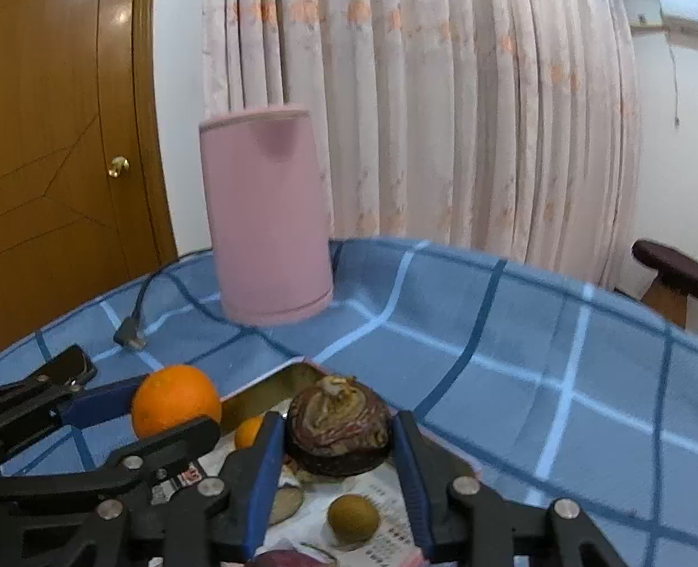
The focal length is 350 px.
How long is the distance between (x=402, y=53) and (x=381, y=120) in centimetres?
25.4

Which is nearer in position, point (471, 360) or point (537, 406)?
point (537, 406)

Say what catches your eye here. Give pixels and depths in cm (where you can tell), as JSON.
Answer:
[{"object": "stool", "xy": [676, 273]}, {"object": "dark brown wrinkled fruit", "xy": [338, 425], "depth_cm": 10.4}]

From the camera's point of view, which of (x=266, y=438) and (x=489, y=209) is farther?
(x=489, y=209)

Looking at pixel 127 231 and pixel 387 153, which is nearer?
pixel 127 231

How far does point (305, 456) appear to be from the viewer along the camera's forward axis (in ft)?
0.33

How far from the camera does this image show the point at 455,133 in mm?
1126

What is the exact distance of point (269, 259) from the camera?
1.128ft

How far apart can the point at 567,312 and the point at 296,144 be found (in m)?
0.31

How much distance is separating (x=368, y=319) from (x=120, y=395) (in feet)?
0.89

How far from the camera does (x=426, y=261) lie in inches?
15.28

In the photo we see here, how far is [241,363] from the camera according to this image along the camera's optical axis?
29.9 cm

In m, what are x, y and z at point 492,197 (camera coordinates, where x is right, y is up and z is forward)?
(0.567, 0.356, 1.265)

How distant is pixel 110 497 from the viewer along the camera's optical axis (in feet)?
0.24

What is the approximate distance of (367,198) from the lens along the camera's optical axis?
1.06 meters

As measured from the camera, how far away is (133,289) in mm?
407

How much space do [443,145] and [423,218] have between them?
11.10 inches

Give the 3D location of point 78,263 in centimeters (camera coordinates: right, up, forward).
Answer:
(-82.6, 9.7, 82.5)
